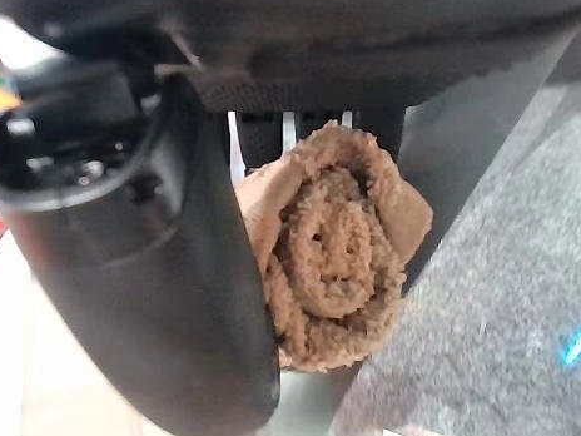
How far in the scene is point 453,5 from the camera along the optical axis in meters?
0.048

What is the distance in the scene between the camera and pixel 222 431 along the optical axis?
86 millimetres

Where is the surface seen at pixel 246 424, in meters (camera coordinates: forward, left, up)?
(0.086, 0.010, -0.046)

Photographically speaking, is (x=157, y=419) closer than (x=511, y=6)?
No

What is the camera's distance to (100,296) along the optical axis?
6.1cm

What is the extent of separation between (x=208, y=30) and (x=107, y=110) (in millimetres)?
19

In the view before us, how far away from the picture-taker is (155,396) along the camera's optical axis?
0.078m

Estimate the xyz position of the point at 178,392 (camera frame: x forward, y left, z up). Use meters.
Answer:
(0.078, 0.023, -0.036)

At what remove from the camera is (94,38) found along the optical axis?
0.051 m

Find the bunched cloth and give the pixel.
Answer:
[333, 247]

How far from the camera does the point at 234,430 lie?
86 mm

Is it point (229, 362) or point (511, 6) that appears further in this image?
point (229, 362)

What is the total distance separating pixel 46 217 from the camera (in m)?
0.052

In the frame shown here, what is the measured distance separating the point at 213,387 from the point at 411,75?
70 millimetres

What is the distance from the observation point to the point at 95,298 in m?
0.061

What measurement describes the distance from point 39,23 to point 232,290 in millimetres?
49

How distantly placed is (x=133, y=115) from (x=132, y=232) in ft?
0.057
